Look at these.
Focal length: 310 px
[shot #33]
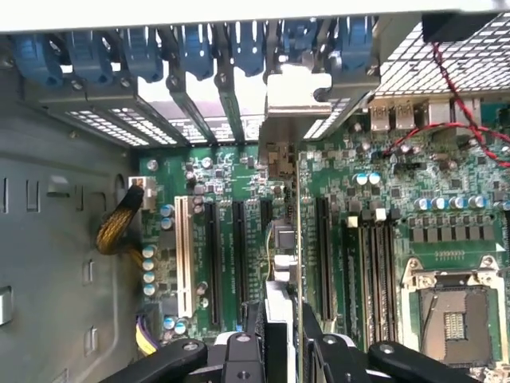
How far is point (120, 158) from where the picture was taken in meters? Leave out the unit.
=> 0.23
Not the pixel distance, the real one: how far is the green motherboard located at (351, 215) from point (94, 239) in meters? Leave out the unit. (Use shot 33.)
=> 0.18
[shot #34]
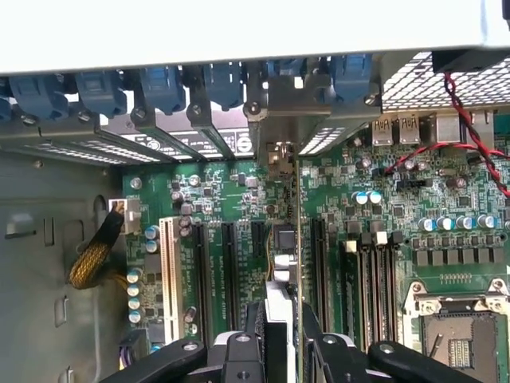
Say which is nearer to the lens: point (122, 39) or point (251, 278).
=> point (122, 39)
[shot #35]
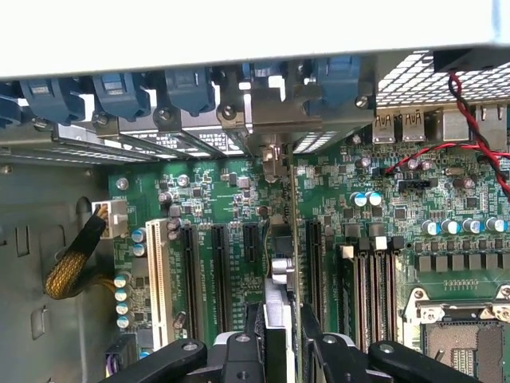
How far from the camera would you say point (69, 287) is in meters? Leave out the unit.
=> 0.15
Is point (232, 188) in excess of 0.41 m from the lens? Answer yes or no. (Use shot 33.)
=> No.
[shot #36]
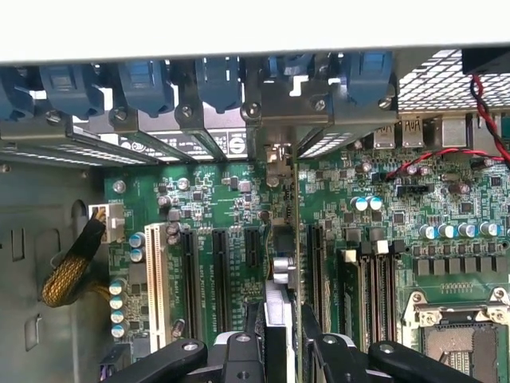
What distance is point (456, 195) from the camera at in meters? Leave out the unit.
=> 0.21
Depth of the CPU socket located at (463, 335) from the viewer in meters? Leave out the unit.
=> 0.21
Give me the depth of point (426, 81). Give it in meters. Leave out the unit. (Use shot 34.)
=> 0.14
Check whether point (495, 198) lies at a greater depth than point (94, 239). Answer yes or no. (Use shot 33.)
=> Yes.
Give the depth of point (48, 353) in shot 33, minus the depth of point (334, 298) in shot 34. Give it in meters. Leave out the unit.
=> -0.08
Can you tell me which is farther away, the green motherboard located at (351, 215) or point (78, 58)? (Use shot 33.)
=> green motherboard located at (351, 215)
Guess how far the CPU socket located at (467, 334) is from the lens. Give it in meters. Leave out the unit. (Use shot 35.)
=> 0.20
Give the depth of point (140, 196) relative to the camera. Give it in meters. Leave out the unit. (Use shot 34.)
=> 0.22
